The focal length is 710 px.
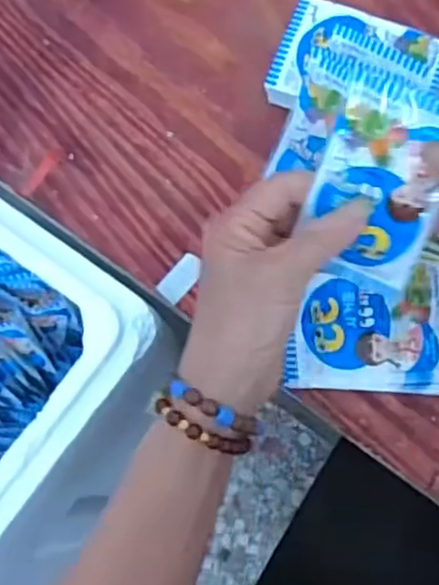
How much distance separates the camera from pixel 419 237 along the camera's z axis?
35.5cm

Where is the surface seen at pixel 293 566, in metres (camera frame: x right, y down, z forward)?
(0.056, 0.205, 0.516)

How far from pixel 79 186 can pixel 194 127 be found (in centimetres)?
8.6

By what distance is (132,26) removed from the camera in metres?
0.506

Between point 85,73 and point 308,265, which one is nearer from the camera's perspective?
point 308,265

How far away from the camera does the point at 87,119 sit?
1.631 feet

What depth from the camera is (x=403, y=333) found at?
42.2 centimetres

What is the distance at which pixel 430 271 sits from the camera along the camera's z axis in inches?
16.63

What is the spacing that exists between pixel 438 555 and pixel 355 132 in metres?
0.356

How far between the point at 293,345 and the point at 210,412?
0.108 meters

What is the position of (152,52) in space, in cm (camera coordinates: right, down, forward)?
(-4.3, -16.3, 49.8)

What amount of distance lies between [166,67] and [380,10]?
0.152m

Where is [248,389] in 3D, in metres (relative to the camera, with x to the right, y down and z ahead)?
(0.015, 0.047, 0.342)

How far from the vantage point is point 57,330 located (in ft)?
1.773

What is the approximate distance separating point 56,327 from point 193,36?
0.227 m

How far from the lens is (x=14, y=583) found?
475 mm

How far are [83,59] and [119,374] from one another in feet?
0.737

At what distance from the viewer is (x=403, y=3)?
1.591 feet

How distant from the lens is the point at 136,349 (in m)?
0.436
